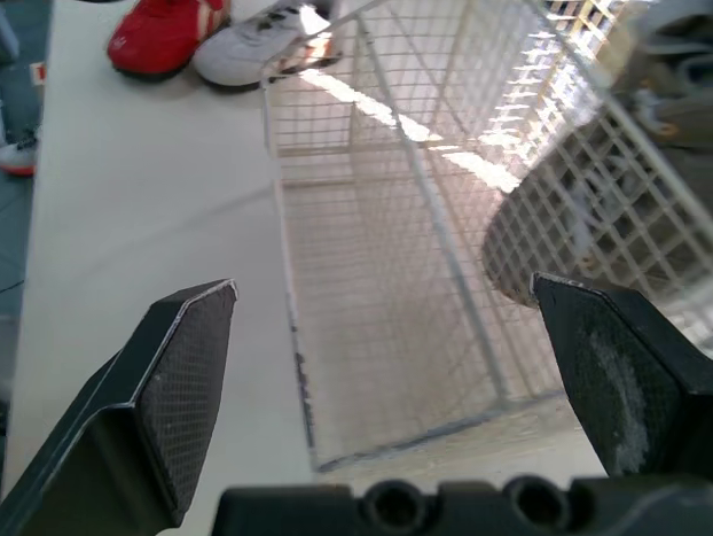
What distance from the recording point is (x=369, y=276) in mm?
345

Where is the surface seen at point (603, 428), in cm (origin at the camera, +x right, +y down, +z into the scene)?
(4.2, 2.7, 7.5)

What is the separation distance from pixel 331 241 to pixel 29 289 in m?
0.218

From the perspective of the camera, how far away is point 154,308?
75 millimetres

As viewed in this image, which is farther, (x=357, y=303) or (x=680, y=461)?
(x=357, y=303)

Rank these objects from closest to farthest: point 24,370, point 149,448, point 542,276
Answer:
1. point 149,448
2. point 542,276
3. point 24,370

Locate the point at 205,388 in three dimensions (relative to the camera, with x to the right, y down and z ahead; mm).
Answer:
(-28, 22, 81)

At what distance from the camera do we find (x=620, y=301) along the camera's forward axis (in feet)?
0.246

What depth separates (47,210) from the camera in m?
0.346

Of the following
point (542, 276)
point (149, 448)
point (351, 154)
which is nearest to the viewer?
point (149, 448)

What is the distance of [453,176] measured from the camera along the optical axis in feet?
1.280

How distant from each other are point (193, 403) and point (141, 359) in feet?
0.049

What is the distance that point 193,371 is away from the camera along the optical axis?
0.075m

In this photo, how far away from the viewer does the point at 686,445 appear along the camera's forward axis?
0.061m

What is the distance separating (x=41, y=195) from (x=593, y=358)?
1.347ft

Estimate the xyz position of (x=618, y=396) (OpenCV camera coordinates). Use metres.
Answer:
(0.042, 0.021, 0.072)

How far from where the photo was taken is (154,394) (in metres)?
0.062

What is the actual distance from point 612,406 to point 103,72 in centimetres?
51.7

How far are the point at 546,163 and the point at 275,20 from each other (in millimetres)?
328

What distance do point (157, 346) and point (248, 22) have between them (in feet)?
1.505

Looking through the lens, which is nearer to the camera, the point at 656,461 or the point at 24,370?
the point at 656,461

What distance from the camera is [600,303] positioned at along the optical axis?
0.077 m

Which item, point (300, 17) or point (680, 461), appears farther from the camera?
point (300, 17)
